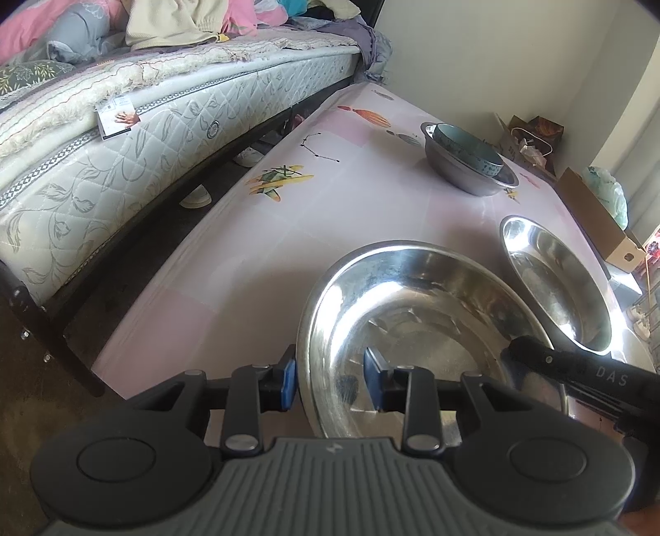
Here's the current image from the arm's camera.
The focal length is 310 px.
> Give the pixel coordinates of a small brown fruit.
The camera can't see the small brown fruit from here.
> Tell me how far into the scene pixel x=558, y=320 sits, measured from the camera. No need to be exact. Answer in a sentence.
From where the picture was taken, pixel x=558, y=320 is about 28 centimeters away.
